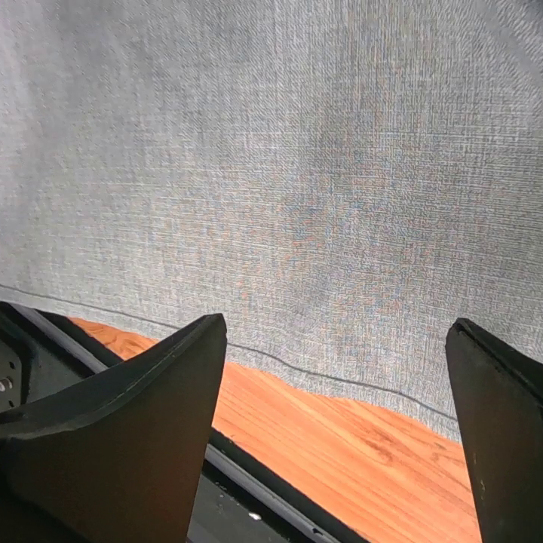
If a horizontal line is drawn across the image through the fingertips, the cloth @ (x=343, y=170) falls above it.
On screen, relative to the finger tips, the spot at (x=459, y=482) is lower.
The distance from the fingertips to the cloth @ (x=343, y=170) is 7.8 cm.
